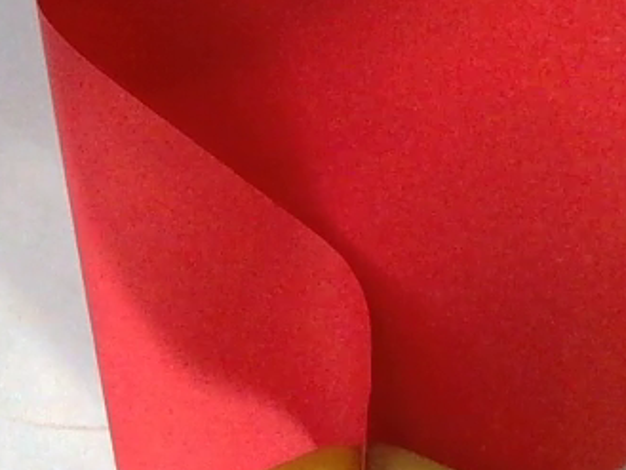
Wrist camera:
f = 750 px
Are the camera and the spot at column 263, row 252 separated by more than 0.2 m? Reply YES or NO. NO.
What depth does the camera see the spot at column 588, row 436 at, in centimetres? 8.0 cm.
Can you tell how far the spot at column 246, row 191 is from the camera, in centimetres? 9.6 cm.
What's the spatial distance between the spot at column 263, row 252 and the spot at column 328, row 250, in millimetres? 9 mm.
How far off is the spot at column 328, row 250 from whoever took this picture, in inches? 3.6 in.
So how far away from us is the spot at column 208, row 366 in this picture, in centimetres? 10.3 cm.
